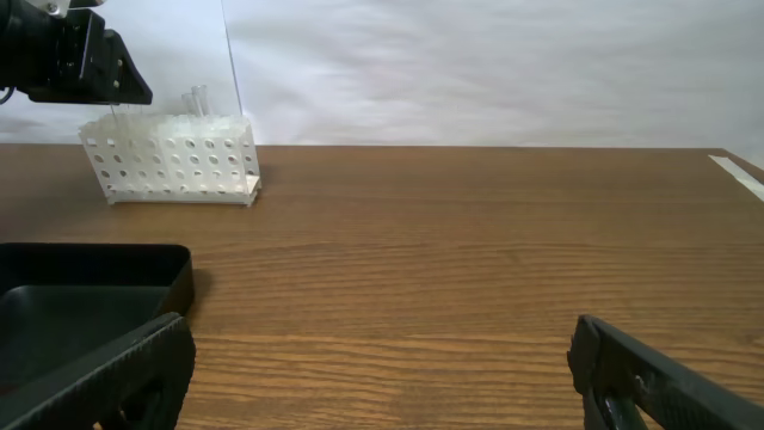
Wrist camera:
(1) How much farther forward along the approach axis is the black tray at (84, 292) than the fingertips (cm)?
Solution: The forward offset of the black tray from the gripper's fingertips along the gripper's axis is 19.4 centimeters.
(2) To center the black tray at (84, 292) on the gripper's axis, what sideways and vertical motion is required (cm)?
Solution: The in-plane displacement from the gripper axis to the black tray at (84, 292) amounts to 26.6 centimeters left and 14.6 centimeters down.
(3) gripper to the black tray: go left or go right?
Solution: Measured against the claw, the black tray lies left.
